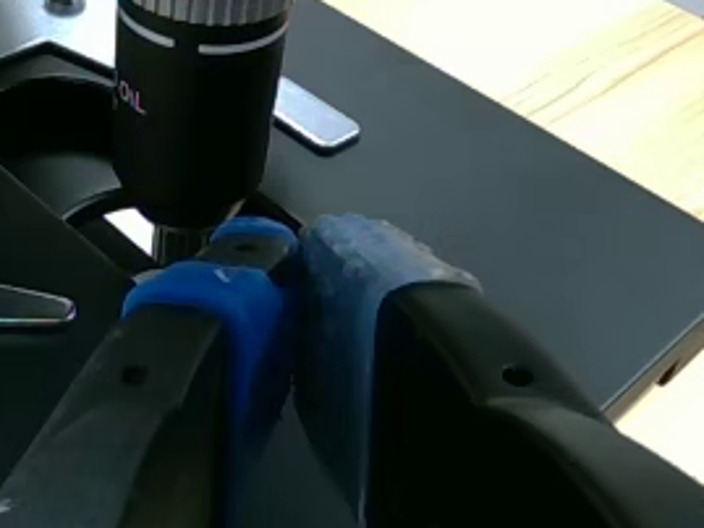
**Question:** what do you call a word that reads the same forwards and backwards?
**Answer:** It's called a palindrome, like "level".

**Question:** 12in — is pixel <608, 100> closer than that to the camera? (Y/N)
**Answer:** N.

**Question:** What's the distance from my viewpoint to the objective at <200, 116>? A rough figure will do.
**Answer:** 5in or so.

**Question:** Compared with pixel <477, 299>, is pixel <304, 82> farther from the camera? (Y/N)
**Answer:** Y.

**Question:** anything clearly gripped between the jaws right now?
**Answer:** no, nothing visible between them

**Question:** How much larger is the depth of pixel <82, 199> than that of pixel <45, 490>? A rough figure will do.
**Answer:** That's about 4in.

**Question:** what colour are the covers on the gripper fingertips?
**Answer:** blue

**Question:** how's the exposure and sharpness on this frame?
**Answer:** It's a bit soft, with dark foreground parts and a bright, washed-out tabletop at the right.

